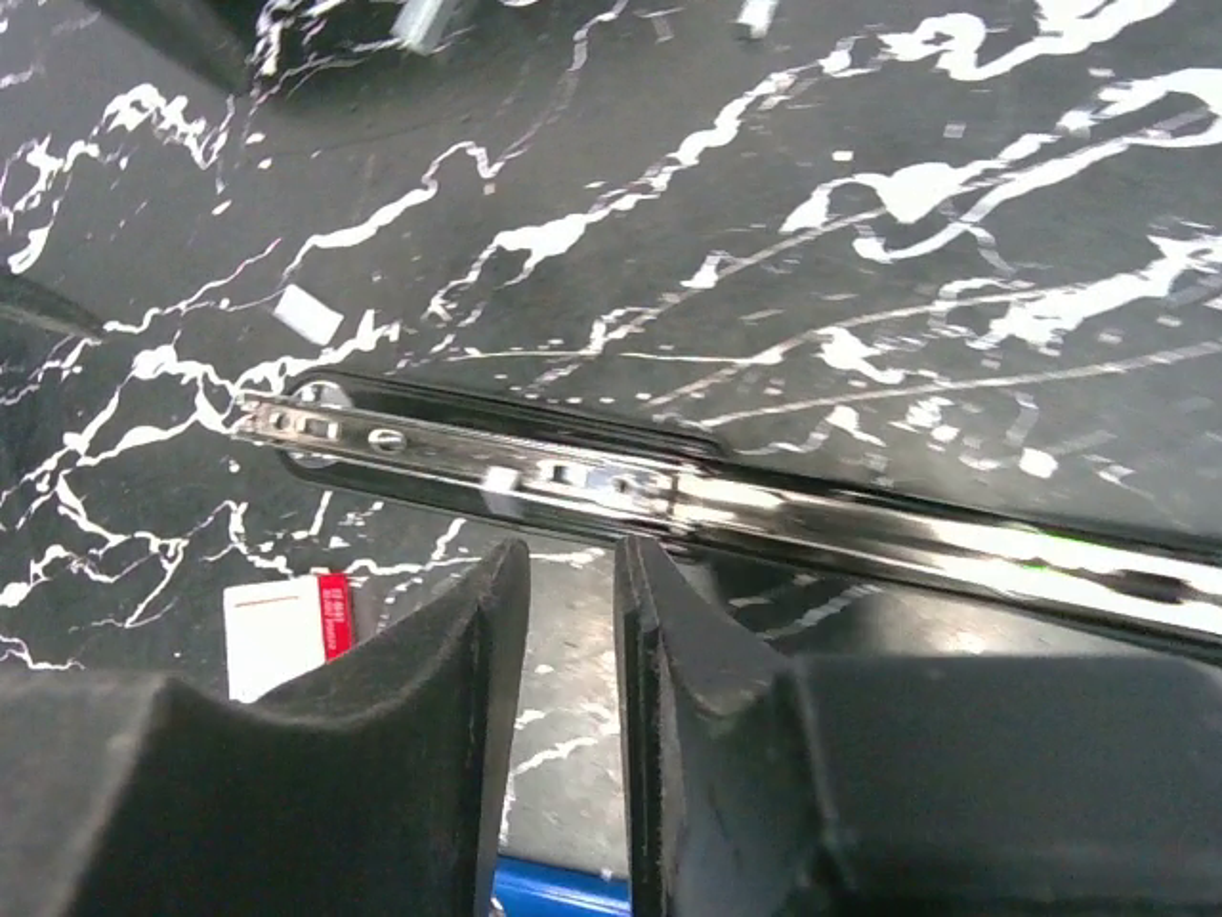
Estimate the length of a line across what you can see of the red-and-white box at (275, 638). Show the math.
Physical size ≈ 4.0 cm
Edges: (226, 646), (351, 628)
Size in pixels = sqrt((351 - 226)^2 + (646 - 628)^2) = 126 px
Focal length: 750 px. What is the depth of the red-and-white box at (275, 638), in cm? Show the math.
Distance from the camera = focal length * physical size / size in pixels = 750 * 4.0 / 126 = 23.8 cm
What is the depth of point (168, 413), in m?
0.28
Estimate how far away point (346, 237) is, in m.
0.26
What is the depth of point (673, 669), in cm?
8.6
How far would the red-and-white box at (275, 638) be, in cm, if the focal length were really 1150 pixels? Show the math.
Distance from the camera = focal length * physical size / size in pixels = 1150 * 4.0 / 126 = 36.5 cm
